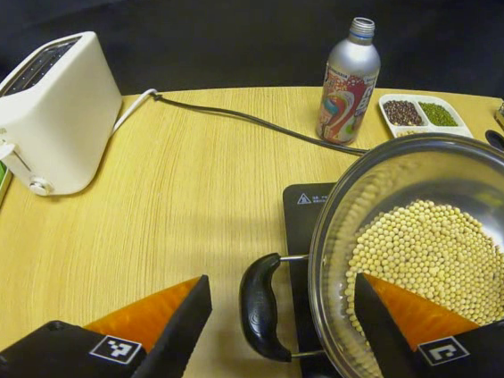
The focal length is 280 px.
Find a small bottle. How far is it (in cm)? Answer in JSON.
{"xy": [353, 59], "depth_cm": 29.1}
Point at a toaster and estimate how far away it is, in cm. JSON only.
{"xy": [48, 113], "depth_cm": 22.0}
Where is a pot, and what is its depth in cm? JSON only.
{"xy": [445, 169], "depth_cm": 24.5}
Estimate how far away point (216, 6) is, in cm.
41.2
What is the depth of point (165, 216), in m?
0.300
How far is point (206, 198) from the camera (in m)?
0.321
